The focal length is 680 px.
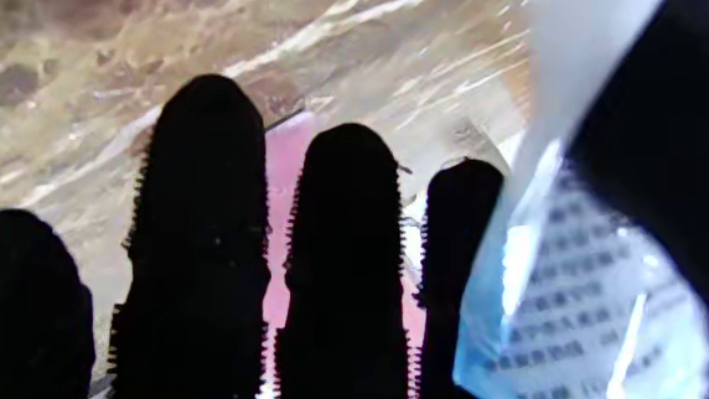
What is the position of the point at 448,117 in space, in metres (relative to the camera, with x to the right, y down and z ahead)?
(0.048, -0.042, 0.353)

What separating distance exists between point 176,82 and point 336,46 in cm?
5.2

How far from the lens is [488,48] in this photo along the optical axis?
0.280 meters

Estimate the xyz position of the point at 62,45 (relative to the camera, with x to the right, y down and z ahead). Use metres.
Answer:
(-0.050, -0.027, 0.117)

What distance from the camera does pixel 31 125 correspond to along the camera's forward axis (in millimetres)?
133

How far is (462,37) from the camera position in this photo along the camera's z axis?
0.820 ft

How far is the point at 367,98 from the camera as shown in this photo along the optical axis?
248mm

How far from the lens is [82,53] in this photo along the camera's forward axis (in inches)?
4.82

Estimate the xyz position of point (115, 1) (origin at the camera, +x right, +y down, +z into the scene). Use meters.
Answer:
(-0.041, -0.033, 0.116)

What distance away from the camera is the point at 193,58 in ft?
0.488

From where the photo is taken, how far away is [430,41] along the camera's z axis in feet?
0.762

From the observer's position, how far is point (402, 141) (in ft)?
1.135

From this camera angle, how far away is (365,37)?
0.196m
